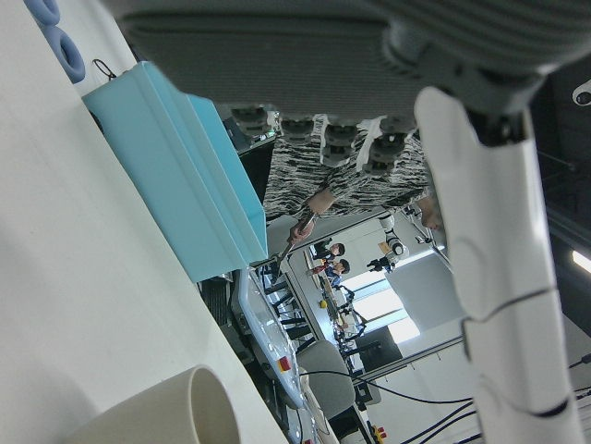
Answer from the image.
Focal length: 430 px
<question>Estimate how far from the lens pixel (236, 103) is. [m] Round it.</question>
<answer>0.09 m.</answer>
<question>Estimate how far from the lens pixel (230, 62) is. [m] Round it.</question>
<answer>0.08 m.</answer>
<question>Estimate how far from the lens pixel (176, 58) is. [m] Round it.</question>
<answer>0.08 m.</answer>
